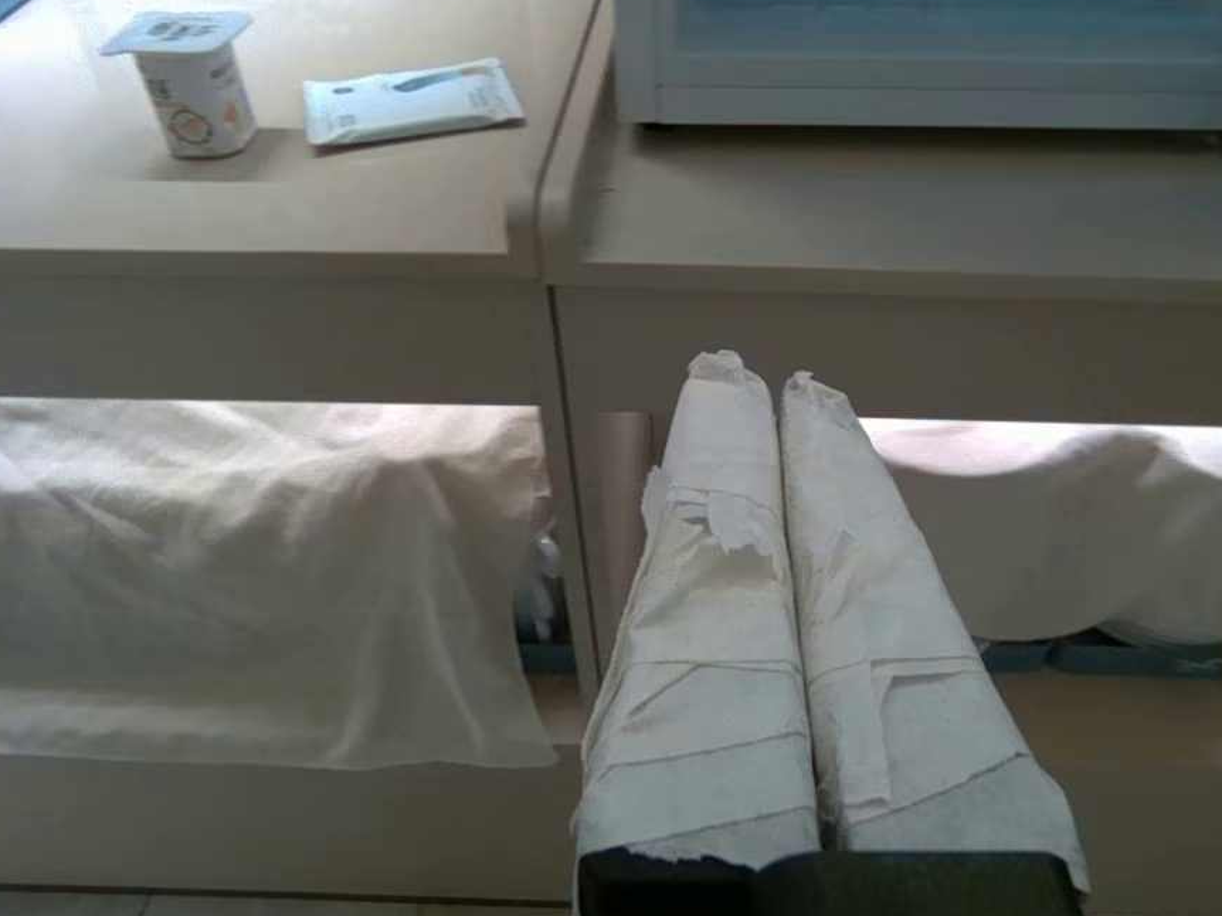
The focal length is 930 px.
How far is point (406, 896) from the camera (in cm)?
105.2
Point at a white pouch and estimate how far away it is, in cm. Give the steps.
Pixel: (458, 98)
Opposite edges: (305, 116), (512, 90)
Size in pixels = sqrt((512 - 305)^2 + (116 - 90)^2) = 209 px
Physical size ≈ 12.2 cm
Distance = focal length * physical size / size in pixels = 930 * 12.2 / 209 = 54.3 cm
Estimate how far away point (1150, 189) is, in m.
0.497
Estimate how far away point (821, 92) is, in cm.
50.4
